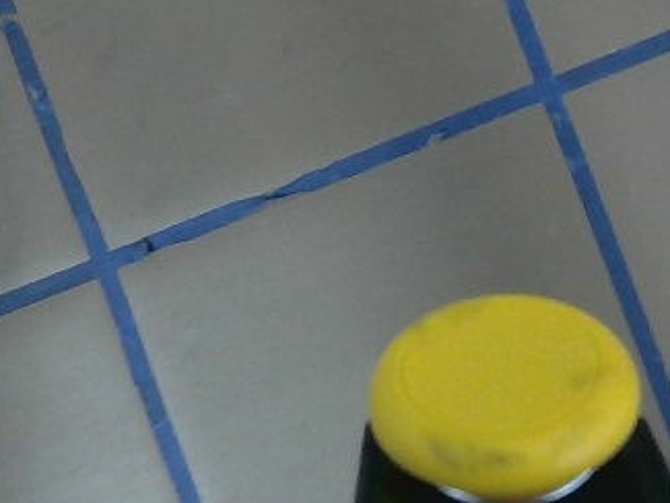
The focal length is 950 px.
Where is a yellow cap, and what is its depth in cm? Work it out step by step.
Location: (506, 396)
Edges: (372, 397), (638, 397)
Size in the image = 638 - 372 = 266 px
Actual size ≈ 3.9 cm
Depth = focal length * actual size / size in the image = 950 * 3.9 / 266 = 13.9 cm
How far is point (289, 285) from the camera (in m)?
0.476
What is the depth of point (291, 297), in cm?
47.6
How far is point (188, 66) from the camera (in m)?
0.479
